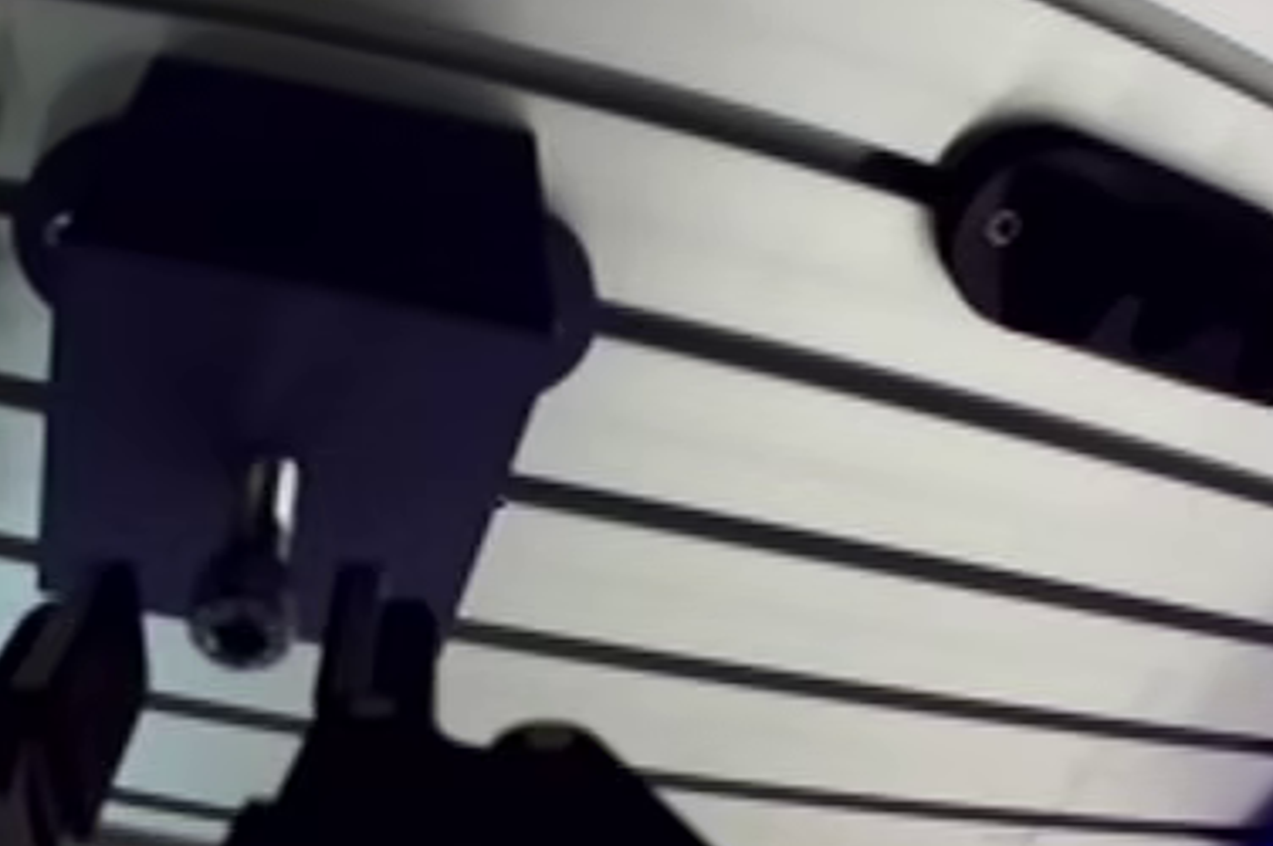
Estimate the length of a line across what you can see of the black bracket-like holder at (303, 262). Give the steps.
Real size ≈ 7.3 cm
Edges: (55, 331), (522, 427)
Size in the image = sqrt((522 - 55)^2 + (427 - 331)^2) = 477 px
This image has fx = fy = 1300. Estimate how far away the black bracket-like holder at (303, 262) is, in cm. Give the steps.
Distance from the camera = focal length * real size / size in the image = 1300 * 7.3 / 477 = 19.9 cm
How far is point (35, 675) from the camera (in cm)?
14.3
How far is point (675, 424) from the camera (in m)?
0.290
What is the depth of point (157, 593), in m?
0.223
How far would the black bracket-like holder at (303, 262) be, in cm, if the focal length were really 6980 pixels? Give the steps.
Distance from the camera = focal length * real size / size in the image = 6980 * 7.3 / 477 = 106.8 cm
